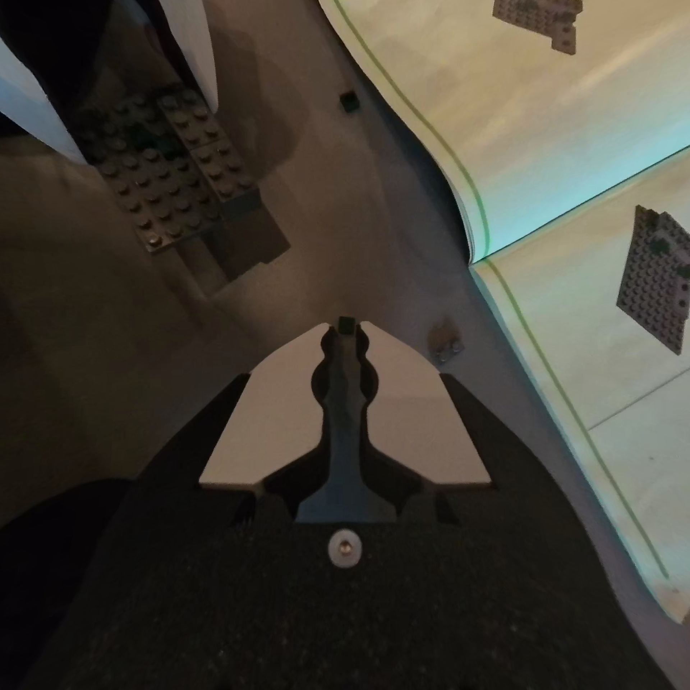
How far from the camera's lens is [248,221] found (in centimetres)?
14.9

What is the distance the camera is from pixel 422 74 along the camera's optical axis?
14.4 centimetres

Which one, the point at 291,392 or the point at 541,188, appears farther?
the point at 541,188

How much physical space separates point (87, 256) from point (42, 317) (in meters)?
0.037

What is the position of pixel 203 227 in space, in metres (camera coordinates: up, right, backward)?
(0.047, -0.056, -0.115)

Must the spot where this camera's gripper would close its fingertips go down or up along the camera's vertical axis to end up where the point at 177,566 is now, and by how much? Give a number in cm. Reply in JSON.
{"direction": "down", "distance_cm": 4.5}

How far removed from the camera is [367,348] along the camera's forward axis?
0.354 ft

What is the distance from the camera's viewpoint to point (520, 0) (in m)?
0.147

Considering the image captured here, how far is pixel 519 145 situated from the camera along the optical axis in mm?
132

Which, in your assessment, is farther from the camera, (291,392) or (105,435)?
(105,435)

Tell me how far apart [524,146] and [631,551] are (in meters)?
0.202

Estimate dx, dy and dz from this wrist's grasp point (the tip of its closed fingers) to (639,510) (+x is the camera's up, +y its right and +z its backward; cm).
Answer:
(-9.1, 14.7, 0.0)

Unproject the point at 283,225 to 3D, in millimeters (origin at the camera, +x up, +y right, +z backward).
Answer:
(62, -32, -150)

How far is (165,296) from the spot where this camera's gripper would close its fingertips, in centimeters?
9.2

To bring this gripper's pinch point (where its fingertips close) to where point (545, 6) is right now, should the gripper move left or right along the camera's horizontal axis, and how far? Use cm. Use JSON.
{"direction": "right", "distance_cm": 10.0}

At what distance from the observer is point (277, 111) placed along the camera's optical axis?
5.99 inches

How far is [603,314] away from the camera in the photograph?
0.148 m

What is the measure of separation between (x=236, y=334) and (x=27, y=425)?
109mm

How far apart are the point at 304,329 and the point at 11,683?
18.6 cm

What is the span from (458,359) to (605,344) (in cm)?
7.5

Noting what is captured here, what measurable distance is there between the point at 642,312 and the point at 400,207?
13.5 centimetres

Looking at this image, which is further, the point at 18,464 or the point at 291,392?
the point at 18,464

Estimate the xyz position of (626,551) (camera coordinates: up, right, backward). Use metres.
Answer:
(-0.104, 0.141, -0.145)

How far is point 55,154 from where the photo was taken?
5.82 inches

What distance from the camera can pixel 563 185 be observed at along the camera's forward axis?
0.450 feet
